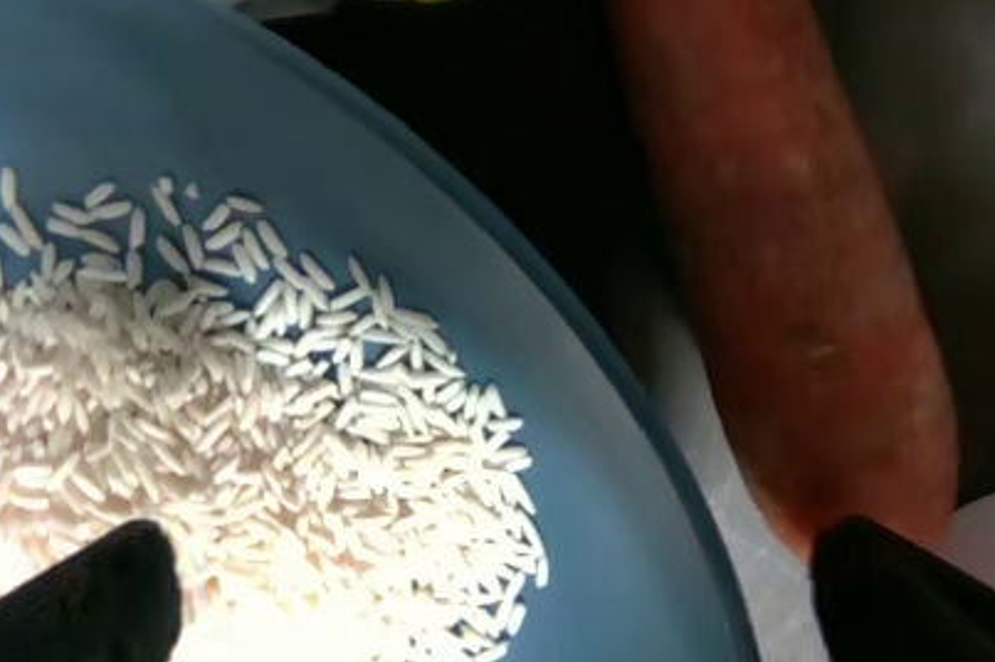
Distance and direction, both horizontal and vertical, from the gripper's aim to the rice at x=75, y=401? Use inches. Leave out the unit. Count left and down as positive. 2.4, -0.1
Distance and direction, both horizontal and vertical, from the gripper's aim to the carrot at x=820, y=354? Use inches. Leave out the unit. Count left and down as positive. -1.6, -0.9
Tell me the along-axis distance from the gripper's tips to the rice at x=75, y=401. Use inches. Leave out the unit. 1.1
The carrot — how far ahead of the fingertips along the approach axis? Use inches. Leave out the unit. 0.3
